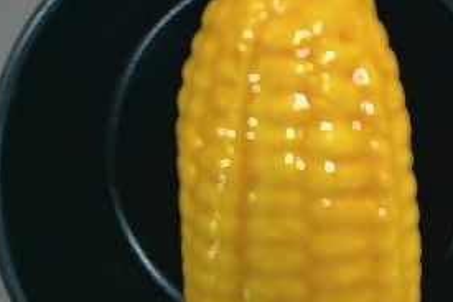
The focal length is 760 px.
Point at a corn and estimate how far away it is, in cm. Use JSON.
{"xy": [298, 212], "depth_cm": 12.4}
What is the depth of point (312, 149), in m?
0.12
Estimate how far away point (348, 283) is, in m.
0.12
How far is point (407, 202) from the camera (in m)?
0.13
